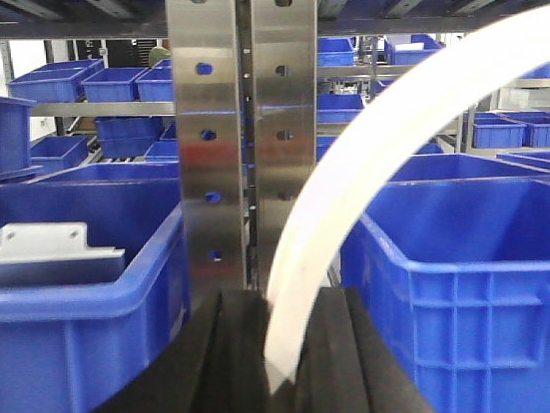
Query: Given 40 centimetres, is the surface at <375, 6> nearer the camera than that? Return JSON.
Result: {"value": false}
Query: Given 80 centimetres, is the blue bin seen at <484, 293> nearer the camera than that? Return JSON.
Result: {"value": true}
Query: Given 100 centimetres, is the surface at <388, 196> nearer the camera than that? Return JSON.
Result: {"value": true}
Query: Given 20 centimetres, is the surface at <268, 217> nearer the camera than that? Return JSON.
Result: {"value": false}
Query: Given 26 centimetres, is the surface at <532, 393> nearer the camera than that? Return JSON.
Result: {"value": false}
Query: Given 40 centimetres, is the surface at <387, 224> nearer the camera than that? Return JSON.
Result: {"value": false}
